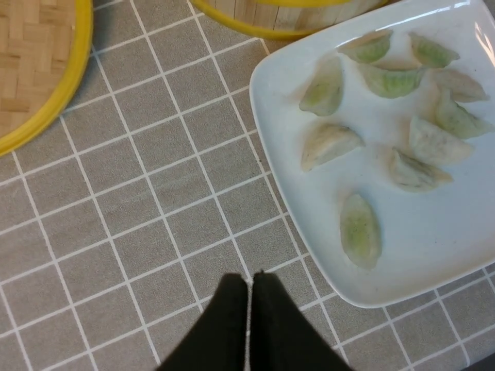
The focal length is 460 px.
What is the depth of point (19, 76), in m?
0.392
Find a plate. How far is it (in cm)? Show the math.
Pixel: (450, 231)
Edge pixels: (351, 20), (467, 274)
Span in pixels = sqrt((467 - 351)^2 + (274 - 20)^2) = 279 px
Real span: about 23.8 cm
Distance from the camera = focal length * real span / span in pixels = 460 * 23.8 / 279 = 39.2 cm
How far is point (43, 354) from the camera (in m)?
0.374
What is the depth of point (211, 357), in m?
0.077
